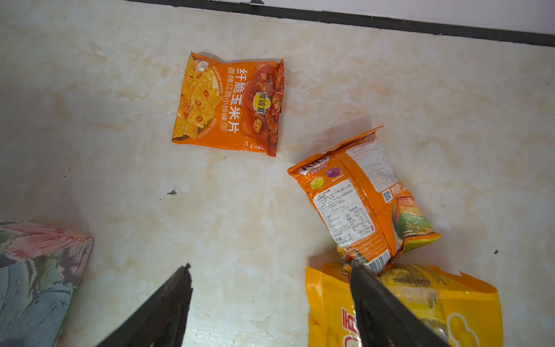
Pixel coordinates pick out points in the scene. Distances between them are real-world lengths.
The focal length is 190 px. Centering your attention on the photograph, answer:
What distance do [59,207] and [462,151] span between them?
57.2cm

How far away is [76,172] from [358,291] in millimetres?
384

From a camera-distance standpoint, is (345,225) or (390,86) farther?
(390,86)

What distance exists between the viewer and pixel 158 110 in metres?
0.302

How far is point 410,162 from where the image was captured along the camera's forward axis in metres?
0.271

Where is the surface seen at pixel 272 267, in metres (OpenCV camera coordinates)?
(0.004, 0.125, 0.252)

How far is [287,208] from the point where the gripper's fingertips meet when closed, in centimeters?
17.5

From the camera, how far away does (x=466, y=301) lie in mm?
180

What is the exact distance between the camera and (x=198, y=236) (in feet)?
0.863

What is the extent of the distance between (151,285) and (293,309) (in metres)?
0.185

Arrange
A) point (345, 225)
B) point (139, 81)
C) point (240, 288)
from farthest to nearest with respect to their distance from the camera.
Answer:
point (139, 81) > point (240, 288) > point (345, 225)

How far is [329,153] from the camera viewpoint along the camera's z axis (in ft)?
0.833

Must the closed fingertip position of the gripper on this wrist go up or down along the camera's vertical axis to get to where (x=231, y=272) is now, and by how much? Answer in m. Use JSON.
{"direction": "down", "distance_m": 0.080}

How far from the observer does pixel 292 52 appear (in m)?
0.312

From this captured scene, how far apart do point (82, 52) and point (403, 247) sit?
55.2cm

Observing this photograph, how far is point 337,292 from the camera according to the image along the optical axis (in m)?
0.203

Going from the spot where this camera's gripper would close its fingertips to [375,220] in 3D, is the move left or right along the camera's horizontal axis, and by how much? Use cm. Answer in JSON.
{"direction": "right", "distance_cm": 12.0}

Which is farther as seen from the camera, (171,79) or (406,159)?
(171,79)

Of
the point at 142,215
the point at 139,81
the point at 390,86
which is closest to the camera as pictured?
the point at 142,215

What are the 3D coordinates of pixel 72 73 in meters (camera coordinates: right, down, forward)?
(-0.323, -0.141, 0.320)

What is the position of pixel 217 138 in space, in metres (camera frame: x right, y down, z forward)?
(-0.075, -0.036, 0.281)

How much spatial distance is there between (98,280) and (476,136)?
21.55 inches

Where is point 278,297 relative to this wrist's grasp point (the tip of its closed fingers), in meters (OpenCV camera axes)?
(0.013, 0.107, 0.151)

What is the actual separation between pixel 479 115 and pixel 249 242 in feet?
1.198

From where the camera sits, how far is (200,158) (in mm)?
286

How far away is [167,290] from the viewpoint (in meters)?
0.077
